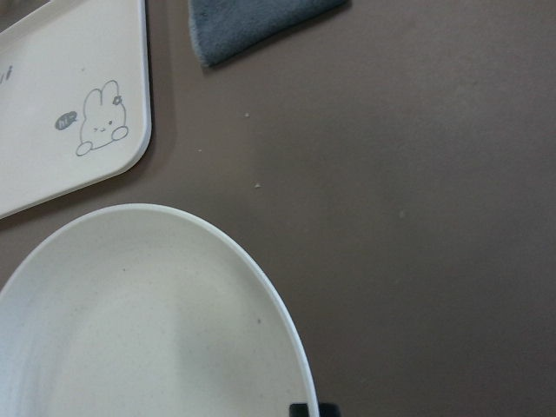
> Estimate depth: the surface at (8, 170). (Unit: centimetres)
39.0
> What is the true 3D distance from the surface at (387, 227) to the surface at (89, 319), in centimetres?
17.6
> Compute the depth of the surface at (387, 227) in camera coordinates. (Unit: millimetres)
227
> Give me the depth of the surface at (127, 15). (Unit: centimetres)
36.8
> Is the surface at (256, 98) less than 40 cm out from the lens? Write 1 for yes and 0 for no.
1
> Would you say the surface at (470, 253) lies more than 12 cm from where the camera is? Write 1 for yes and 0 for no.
1
